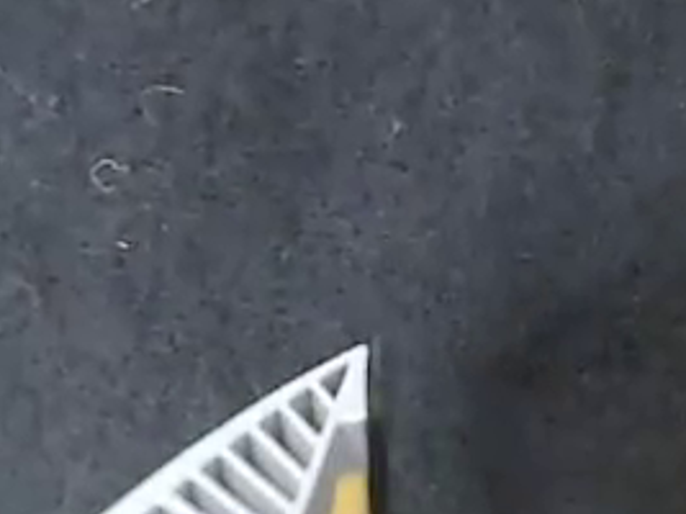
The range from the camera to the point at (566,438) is 140mm.
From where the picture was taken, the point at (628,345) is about 138mm away.
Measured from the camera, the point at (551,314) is 139mm away.
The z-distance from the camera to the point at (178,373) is 149mm.
